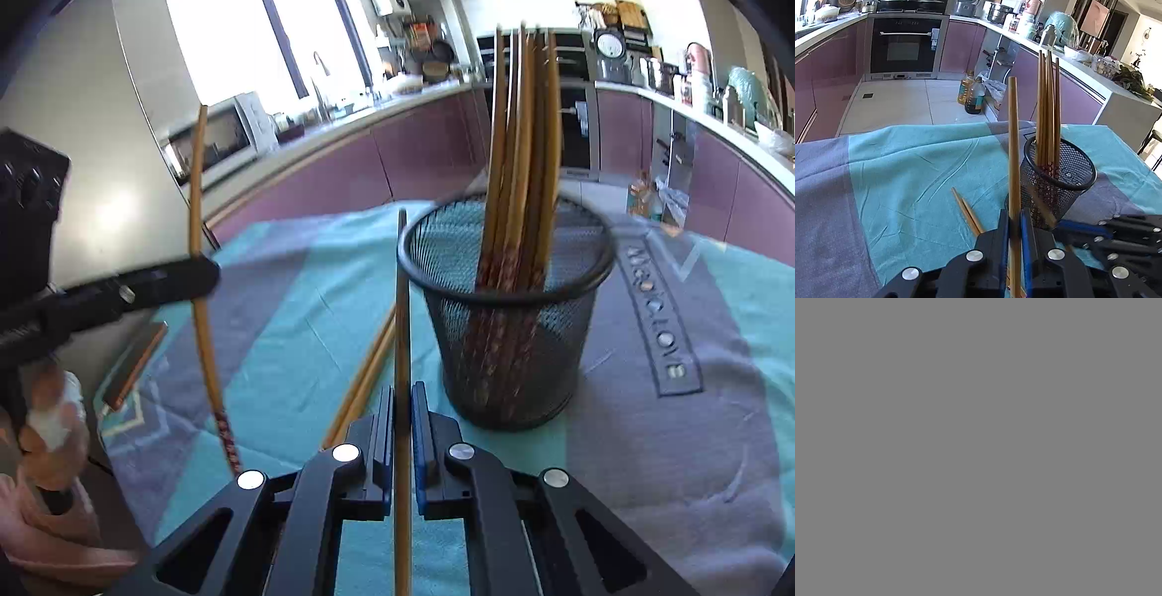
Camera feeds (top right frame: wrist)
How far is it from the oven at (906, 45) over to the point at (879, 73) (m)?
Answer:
They're about 0.446 meters apart.
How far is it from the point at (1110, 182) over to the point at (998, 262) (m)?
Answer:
They're about 0.368 meters apart.
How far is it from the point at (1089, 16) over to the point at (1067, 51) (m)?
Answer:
They're about 2.813 meters apart.
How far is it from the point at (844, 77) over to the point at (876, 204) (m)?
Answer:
They're about 1.842 meters apart.
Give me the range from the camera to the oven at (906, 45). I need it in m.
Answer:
Approximately 2.002 meters.
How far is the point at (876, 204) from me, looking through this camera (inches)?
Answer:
It's roughly 8.9 inches from the lens.
